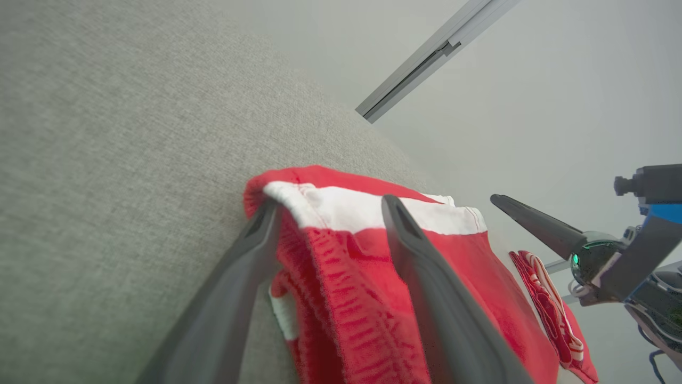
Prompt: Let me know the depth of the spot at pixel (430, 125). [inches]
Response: 26.3 in.

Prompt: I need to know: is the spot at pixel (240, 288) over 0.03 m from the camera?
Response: Yes.

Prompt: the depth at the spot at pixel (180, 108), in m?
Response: 0.137 m.

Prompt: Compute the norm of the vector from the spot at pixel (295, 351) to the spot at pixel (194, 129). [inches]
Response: 4.7 in.

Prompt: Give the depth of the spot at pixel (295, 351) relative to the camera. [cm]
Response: 10.8 cm.

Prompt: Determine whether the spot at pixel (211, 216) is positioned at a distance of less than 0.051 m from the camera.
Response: No.

